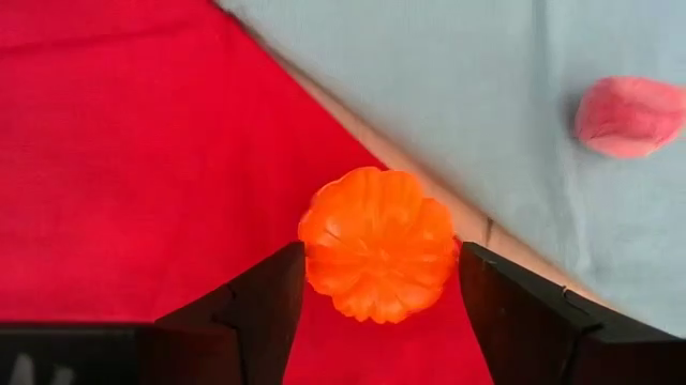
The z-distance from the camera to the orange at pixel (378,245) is 10.2 centimetres.
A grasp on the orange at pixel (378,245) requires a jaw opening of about 4.8 centimetres.
